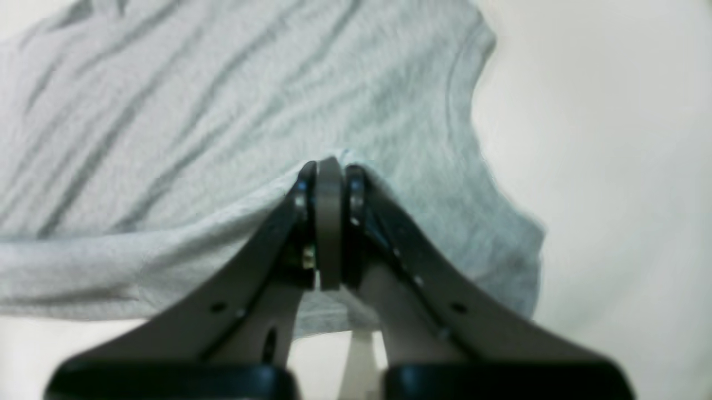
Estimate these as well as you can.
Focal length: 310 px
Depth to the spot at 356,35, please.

10.6 inches from the camera.

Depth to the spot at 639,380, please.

6.8 inches from the camera.

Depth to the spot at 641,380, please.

6.7 inches from the camera.

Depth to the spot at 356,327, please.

8.4 inches from the camera.

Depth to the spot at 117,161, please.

10.9 inches from the camera.

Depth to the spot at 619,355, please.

6.9 inches from the camera.

